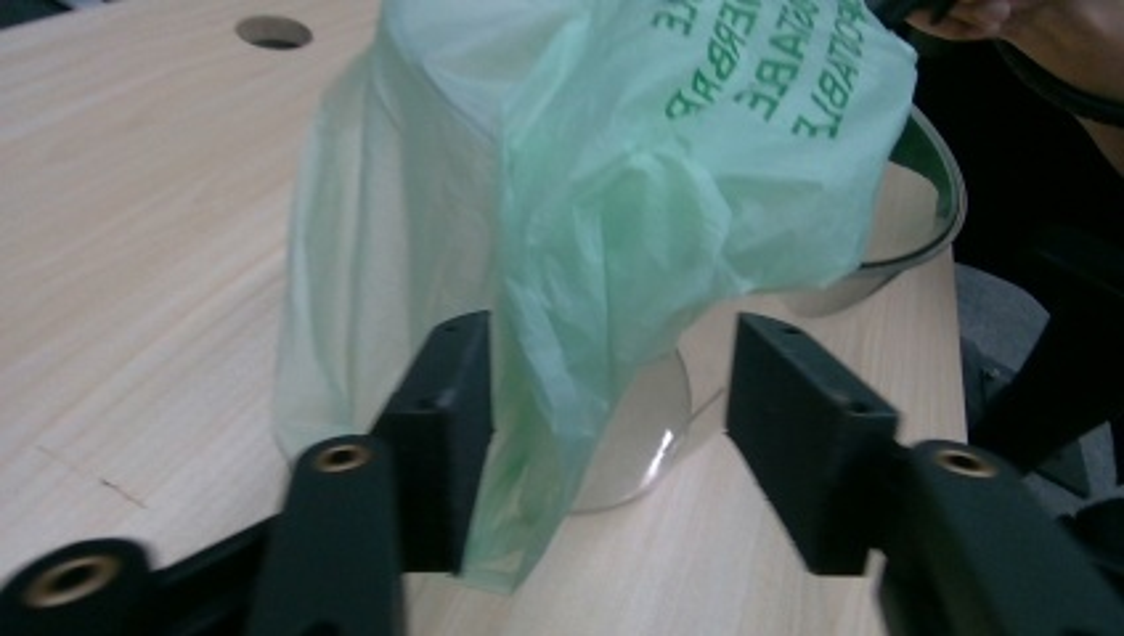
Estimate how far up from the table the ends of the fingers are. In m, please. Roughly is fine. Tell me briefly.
The drop is 0.14m.
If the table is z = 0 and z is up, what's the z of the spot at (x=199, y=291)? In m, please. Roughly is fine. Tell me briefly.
Its height is 0.00m.
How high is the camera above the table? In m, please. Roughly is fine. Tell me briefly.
The camera is at 0.22m.
